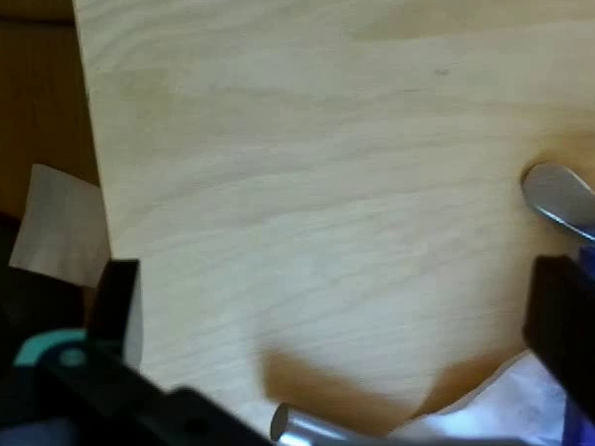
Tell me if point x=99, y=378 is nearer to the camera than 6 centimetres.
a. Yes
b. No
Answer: b
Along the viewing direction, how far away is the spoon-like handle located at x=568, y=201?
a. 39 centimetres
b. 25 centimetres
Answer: a
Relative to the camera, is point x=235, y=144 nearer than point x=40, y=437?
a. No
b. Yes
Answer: a
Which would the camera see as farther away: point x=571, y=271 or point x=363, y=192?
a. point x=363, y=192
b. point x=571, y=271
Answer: a
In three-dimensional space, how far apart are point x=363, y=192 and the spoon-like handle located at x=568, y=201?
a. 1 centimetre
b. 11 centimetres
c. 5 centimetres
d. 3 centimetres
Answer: b
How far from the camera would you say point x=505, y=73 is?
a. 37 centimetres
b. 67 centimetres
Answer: a
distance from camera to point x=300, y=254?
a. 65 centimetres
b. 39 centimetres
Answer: b
